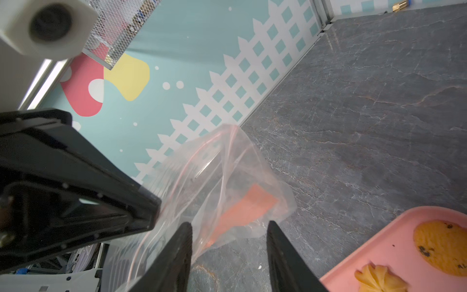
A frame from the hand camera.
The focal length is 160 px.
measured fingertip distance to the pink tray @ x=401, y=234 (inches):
8.4
